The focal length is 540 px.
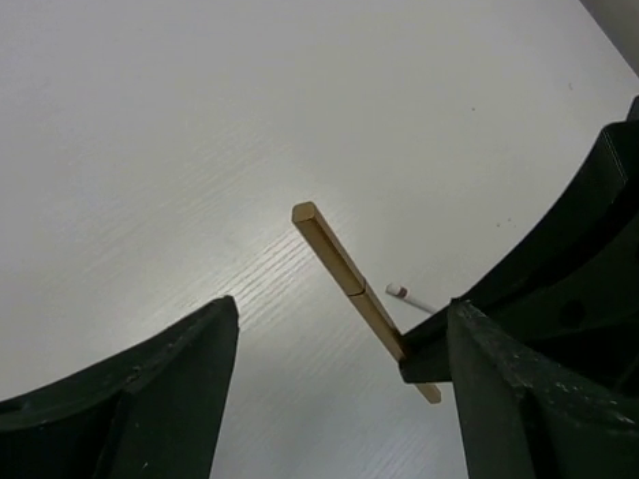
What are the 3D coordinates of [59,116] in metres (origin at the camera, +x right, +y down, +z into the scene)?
(-0.164, -0.078, 0.352)

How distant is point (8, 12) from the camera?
360 millimetres

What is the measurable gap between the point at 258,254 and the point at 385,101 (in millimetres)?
179

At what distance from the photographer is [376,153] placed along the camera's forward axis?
432 millimetres

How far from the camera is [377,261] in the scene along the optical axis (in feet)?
1.322

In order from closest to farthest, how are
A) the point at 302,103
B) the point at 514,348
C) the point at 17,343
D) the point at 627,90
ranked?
1. the point at 514,348
2. the point at 17,343
3. the point at 302,103
4. the point at 627,90

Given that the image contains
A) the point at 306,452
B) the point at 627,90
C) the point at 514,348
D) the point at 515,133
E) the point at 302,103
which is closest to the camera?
the point at 514,348

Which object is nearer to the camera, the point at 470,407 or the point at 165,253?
the point at 470,407

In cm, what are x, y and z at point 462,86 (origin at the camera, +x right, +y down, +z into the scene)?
(13.3, -14.3, 49.0)

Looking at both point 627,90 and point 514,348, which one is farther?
point 627,90

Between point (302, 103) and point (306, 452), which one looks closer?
point (306, 452)

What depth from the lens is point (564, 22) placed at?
0.581 m

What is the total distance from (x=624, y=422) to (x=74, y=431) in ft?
0.226

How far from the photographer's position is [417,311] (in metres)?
0.402

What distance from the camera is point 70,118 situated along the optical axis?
354 mm

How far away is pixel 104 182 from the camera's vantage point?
1.148ft

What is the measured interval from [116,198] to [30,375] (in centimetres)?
11.4

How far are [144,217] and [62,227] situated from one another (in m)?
0.047

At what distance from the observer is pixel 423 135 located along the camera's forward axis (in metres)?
0.455

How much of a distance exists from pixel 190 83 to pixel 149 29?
49 mm

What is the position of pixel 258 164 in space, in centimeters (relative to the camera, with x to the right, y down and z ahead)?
(-4.3, -5.4, 39.1)

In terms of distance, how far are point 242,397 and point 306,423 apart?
4.6cm

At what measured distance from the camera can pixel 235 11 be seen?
1.388 feet
